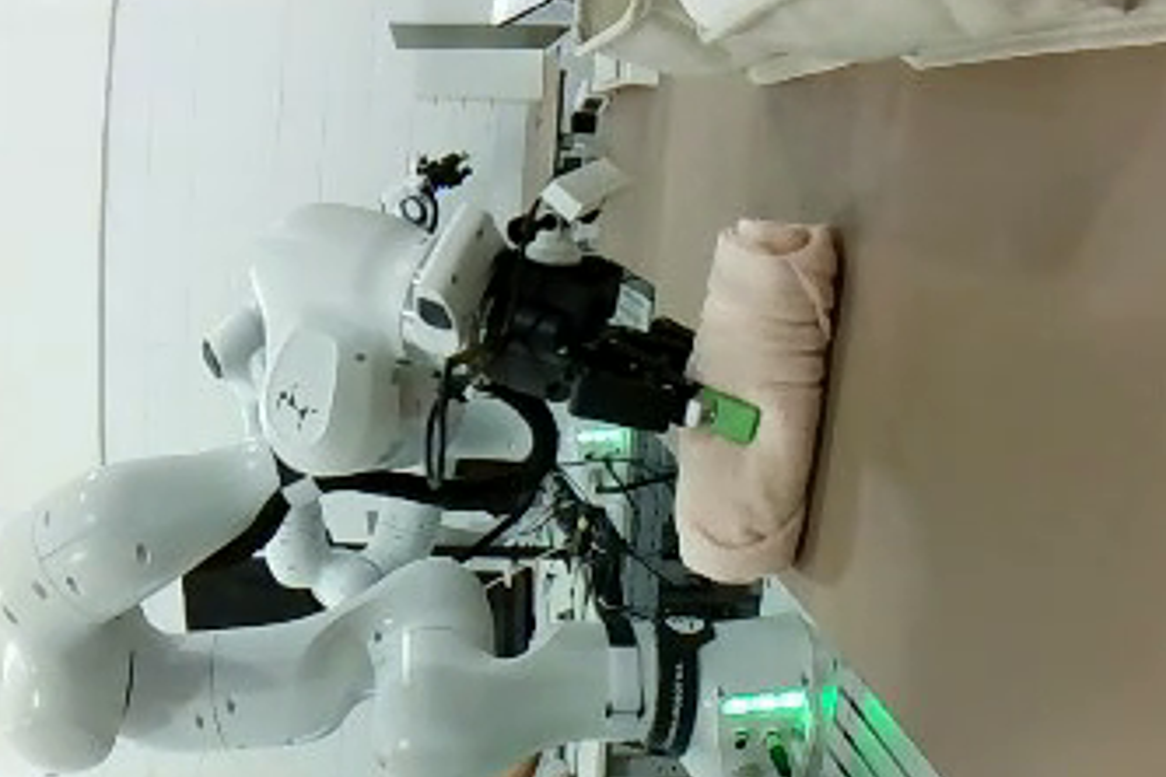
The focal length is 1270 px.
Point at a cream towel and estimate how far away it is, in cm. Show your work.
Location: (761, 393)
Opposite edges: (730, 583), (778, 222)
Size in pixels = sqrt((778 - 730)^2 + (583 - 222)^2) = 364 px
Real size: about 22.3 cm
Depth = focal length * real size / size in pixels = 1270 * 22.3 / 364 = 77.8 cm
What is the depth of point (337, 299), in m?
0.787
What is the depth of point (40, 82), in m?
4.389
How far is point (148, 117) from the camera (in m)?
4.566
